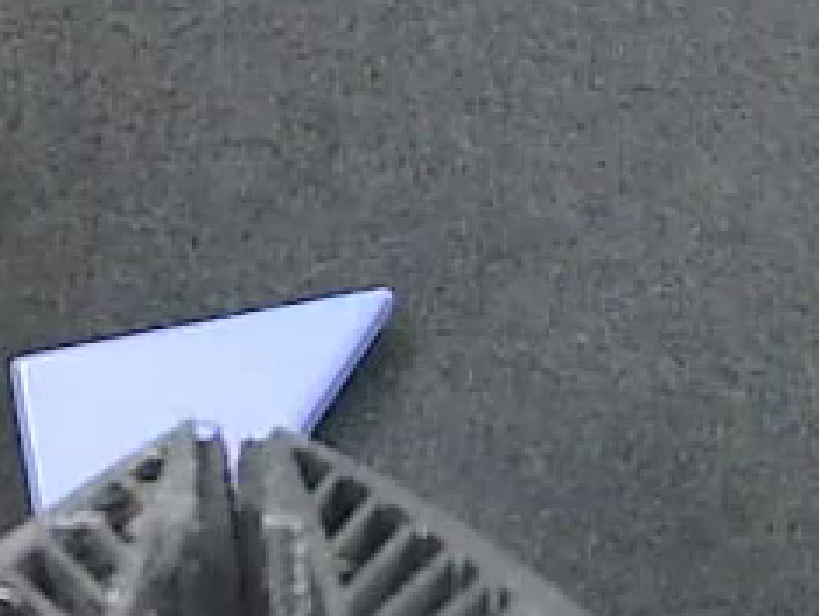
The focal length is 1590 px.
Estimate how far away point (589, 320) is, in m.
0.206
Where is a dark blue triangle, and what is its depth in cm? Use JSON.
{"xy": [222, 365], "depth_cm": 19.3}
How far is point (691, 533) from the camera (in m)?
0.195
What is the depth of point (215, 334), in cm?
19.6
